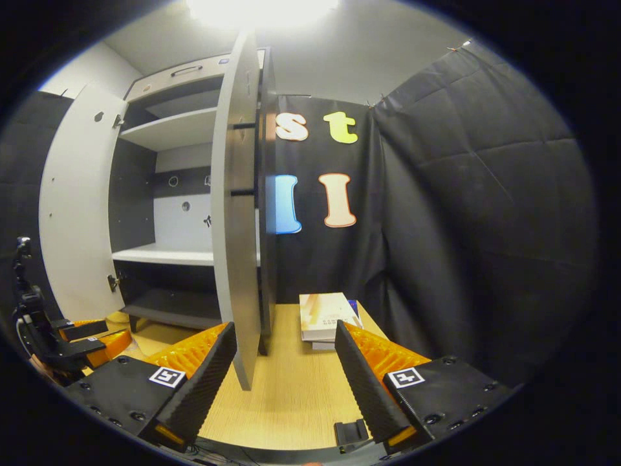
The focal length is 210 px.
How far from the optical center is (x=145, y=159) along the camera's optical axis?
1.813 feet

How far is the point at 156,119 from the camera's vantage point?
20.99 inches

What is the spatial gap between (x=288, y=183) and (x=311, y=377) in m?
0.82

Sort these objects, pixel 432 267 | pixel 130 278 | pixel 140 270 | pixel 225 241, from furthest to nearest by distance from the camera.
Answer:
pixel 432 267 > pixel 140 270 > pixel 130 278 > pixel 225 241

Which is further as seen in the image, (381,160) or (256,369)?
(381,160)

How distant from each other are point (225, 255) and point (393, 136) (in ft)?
3.60

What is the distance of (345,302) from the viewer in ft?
2.30

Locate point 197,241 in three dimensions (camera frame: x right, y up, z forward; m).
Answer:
(-0.418, -0.036, 0.685)

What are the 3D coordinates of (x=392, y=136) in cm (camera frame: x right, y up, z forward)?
(46.0, 59.1, 94.8)

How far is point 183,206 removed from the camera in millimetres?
659

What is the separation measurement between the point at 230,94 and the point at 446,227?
810mm

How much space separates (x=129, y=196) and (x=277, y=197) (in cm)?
59.5

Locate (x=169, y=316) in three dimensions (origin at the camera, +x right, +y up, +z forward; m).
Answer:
(-0.420, -0.292, 0.472)

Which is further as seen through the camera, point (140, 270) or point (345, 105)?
point (345, 105)

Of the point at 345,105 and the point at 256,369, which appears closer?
the point at 256,369

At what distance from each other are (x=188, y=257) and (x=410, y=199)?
917mm

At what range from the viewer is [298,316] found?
2.570 ft

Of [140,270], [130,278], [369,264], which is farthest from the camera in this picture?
[369,264]

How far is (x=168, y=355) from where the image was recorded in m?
0.07

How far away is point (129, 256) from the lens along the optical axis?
16.38 inches

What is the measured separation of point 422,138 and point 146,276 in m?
1.33

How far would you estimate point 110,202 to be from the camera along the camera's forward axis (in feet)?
1.31

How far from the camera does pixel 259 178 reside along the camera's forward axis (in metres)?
0.40
